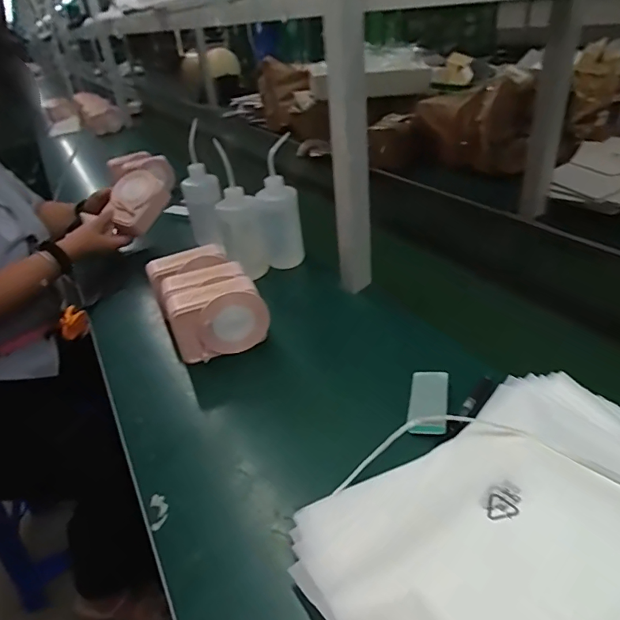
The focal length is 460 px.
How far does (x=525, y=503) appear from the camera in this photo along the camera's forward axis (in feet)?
1.233

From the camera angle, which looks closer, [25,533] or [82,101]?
[25,533]

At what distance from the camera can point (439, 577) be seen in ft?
1.135

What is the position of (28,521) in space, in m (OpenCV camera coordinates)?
(-0.777, 0.583, 1.267)

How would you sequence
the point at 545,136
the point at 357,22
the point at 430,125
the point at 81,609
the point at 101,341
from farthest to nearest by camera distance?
the point at 430,125, the point at 81,609, the point at 545,136, the point at 101,341, the point at 357,22

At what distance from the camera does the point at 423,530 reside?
0.383 m

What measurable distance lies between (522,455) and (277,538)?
241 millimetres

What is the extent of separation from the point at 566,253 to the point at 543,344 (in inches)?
6.72

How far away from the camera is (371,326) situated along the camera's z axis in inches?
31.13

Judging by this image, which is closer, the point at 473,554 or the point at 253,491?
the point at 473,554

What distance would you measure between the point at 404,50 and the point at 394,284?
1112 mm

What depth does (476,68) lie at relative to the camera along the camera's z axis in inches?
72.34

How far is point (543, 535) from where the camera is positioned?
0.353 meters

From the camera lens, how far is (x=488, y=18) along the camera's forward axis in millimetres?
2309

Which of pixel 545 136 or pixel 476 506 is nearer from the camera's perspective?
pixel 476 506

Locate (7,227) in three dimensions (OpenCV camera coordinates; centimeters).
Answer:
(-58.4, -16.0, 88.7)

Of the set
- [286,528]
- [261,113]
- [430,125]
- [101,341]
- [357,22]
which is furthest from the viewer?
[261,113]

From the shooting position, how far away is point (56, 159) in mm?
2028

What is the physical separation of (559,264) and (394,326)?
0.329 metres

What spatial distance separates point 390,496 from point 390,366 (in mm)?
379

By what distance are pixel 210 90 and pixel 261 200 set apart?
68.77 inches

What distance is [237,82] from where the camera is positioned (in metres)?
2.391

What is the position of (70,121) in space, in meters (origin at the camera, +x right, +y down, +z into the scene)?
(-1.223, -0.964, 2.345)
